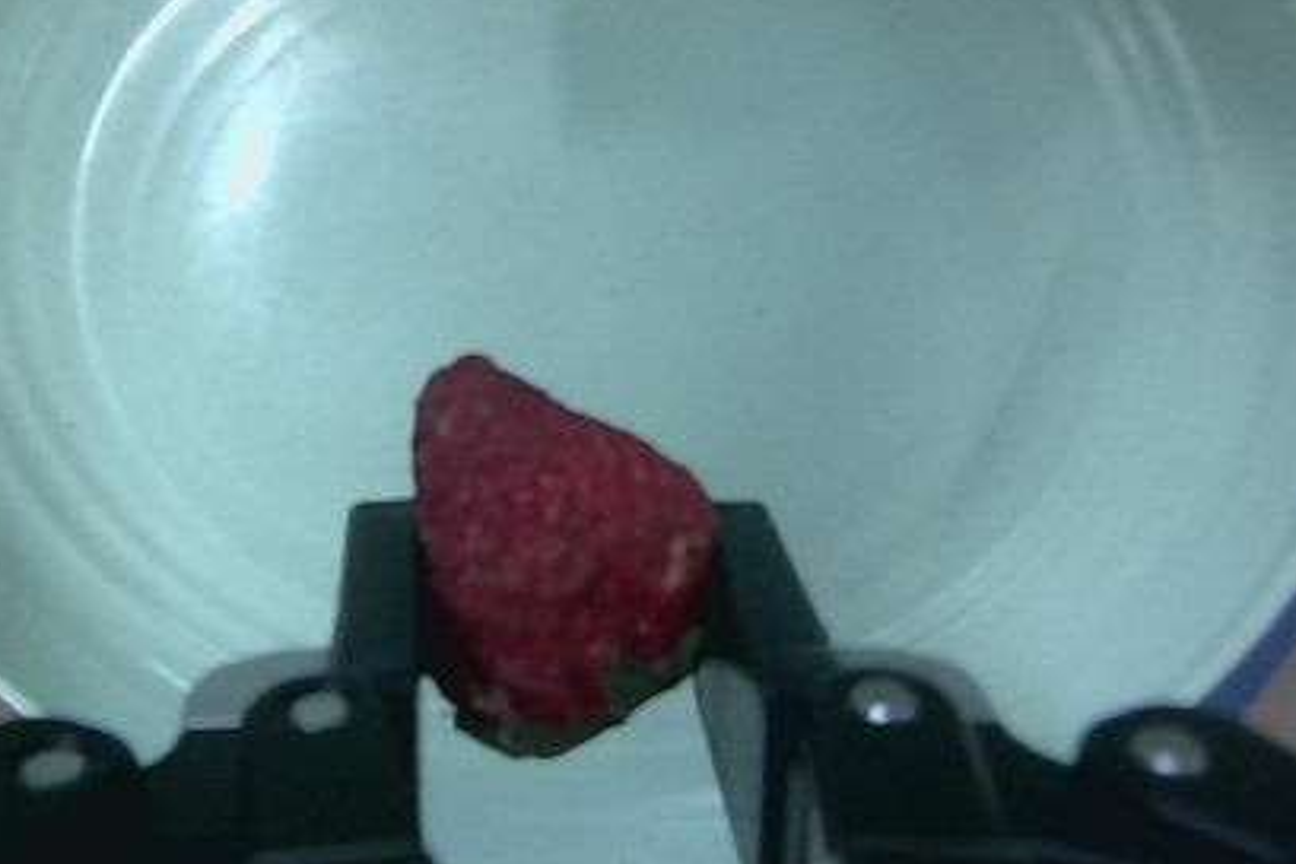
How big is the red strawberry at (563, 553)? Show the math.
Actual span ≈ 3.0 cm
Edges: (563, 408), (563, 748)
Span in the image = 748 - 408 = 340 px
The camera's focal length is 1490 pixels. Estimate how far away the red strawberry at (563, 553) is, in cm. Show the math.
Depth = focal length · actual span / span in the image = 1490 · 3.0 / 340 = 13.1 cm
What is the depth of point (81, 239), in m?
0.20
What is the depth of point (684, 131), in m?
0.19
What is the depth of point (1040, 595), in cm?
21.1
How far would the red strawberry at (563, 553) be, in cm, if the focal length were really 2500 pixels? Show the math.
Depth = focal length · actual span / span in the image = 2500 · 3.0 / 340 = 22.1 cm
